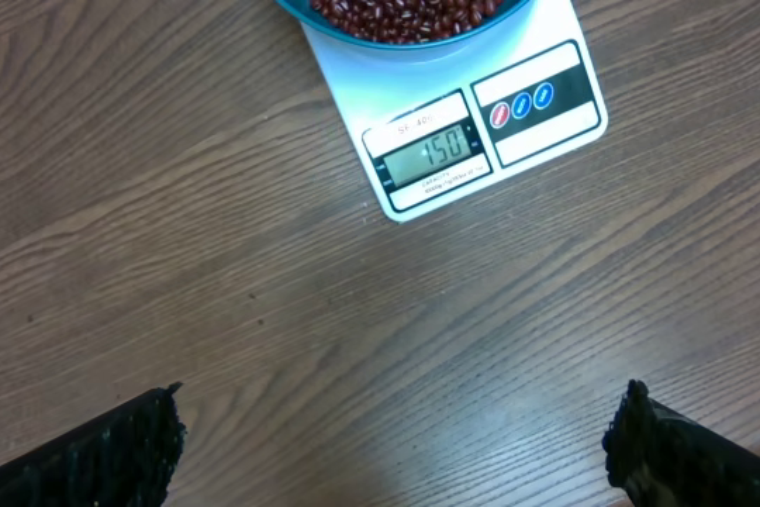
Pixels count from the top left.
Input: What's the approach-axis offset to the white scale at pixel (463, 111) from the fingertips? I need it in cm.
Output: Approx. 22 centimetres
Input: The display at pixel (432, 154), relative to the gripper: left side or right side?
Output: Right
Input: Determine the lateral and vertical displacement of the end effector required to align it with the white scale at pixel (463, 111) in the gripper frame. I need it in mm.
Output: Right by 37 millimetres / up by 27 millimetres
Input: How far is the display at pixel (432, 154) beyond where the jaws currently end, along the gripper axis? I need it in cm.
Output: Approx. 22 centimetres
